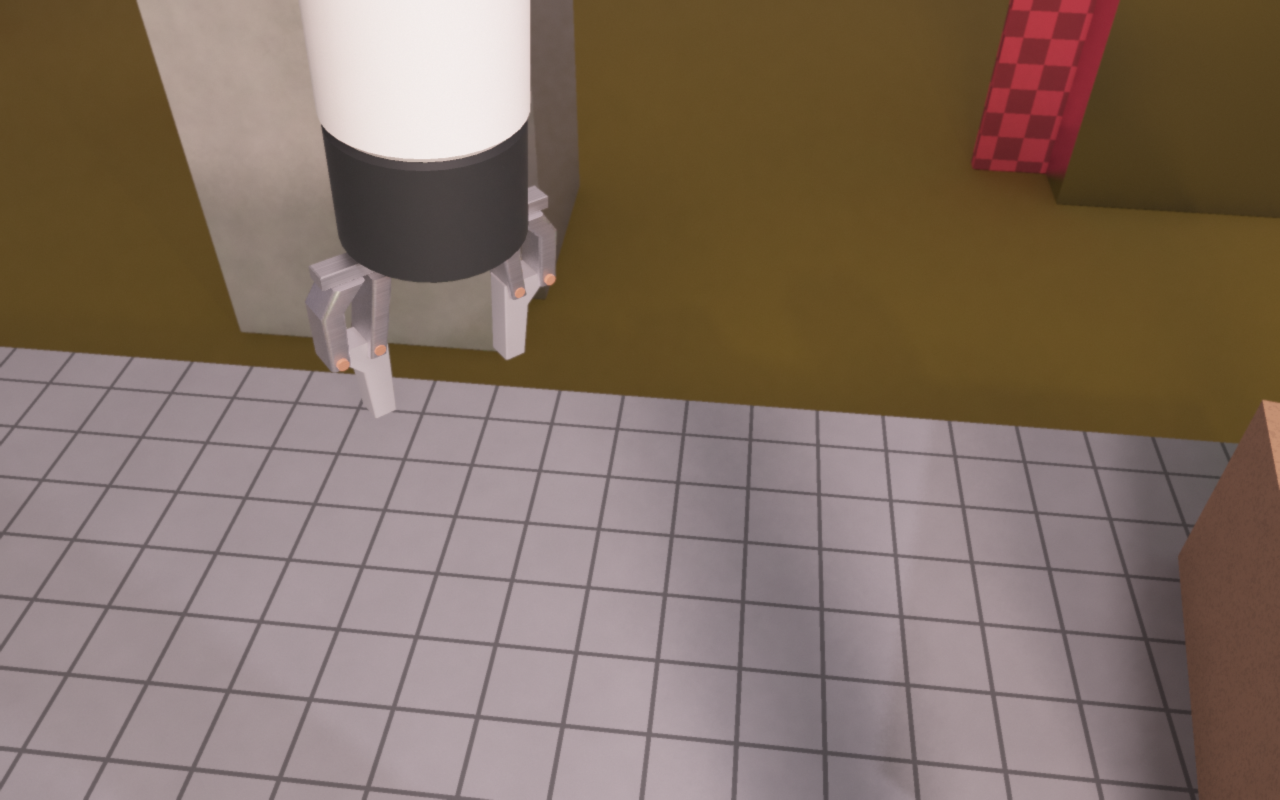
depth to the point at 744,310 = 184 cm.
camera range to the point at 1229,712 = 48 cm.
closer: the point at 1107,167 or the point at 1254,500 = The point at 1254,500.
the point at 812,419 distance from lens = 68 cm.
the point at 1173,178 depth value = 204 cm.
